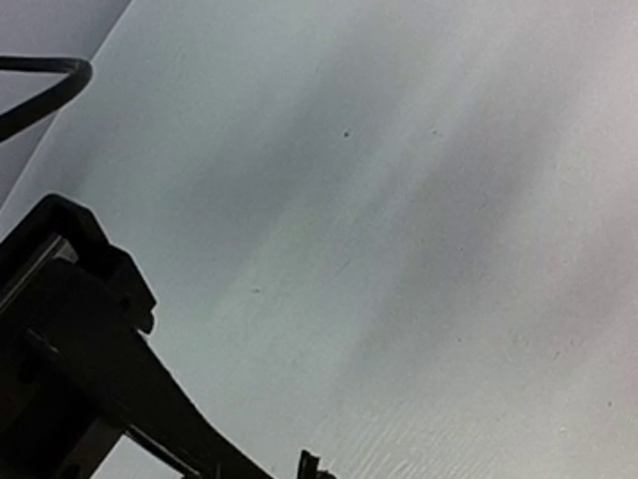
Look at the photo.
Prompt: In terms of distance to the camera, which is greater: point (271,58) or point (561,300)?
Response: Point (271,58) lies farther out.

Prompt: Point (395,476) from point (353,449), distance (mm)?
Response: It comes to 30 mm.

Prompt: Which has more distance from the camera: point (395,476) or point (341,209)?
Response: Point (341,209) is farther.

Prompt: Along the viewing direction, how far away is point (353,449) (mm)?
Response: Looks like 338 mm.

Prompt: Estimate, in the real 3D scene, the distance from point (318,183) to point (561,300). In mm, please.
Response: approx 176 mm

